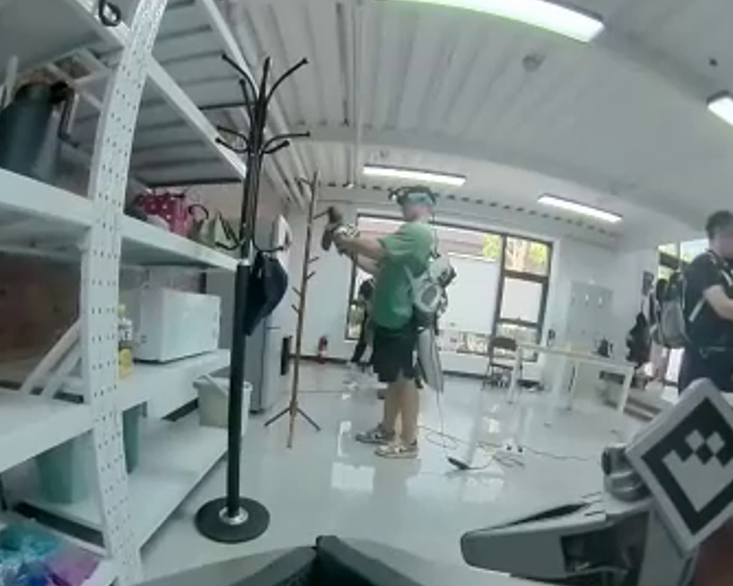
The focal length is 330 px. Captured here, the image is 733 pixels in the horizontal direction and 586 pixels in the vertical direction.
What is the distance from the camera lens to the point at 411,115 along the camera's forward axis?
3.35 m

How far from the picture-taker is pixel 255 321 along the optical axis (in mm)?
1072

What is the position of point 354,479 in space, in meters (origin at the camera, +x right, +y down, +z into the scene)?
(-0.041, 0.946, 1.508)

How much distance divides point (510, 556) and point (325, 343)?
4858 mm

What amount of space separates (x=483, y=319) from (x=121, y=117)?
16.695ft

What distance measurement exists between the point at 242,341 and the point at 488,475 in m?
1.65

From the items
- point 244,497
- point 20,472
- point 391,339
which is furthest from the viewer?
point 391,339

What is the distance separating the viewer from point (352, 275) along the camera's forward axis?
16.454ft

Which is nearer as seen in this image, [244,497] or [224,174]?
[244,497]

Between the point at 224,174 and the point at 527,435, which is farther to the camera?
the point at 527,435

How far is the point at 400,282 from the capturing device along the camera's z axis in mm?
1937

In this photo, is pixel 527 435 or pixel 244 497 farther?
pixel 527 435

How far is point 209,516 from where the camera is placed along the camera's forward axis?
37.63 inches

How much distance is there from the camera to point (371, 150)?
3942 mm

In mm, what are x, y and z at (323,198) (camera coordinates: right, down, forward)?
(-622, -1447, 5126)

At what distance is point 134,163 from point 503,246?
5041mm

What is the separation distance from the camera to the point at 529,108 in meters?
2.95

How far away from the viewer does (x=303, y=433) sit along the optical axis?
2.07 m

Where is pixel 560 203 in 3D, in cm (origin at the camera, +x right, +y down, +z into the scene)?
(243.5, -121.6, 410.4)

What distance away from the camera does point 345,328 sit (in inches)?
194.28

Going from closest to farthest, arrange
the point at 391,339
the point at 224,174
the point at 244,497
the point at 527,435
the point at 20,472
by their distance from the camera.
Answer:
the point at 20,472 → the point at 244,497 → the point at 224,174 → the point at 391,339 → the point at 527,435

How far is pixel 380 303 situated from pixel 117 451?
61.57 inches

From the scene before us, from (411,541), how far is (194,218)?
1.61 metres
